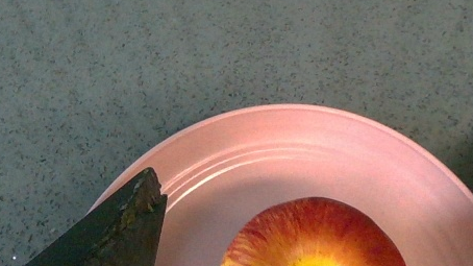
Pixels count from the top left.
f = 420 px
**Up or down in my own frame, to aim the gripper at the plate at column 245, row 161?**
Shift down.

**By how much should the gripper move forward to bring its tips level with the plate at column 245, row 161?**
9.5 centimetres in the pointing direction.

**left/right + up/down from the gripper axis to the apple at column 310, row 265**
It's 0.1 centimetres left and 4.9 centimetres down in the gripper's frame.

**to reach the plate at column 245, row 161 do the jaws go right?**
No.

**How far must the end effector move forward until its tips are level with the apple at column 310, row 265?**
That'd be 1.1 centimetres.

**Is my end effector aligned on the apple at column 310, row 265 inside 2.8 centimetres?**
No.

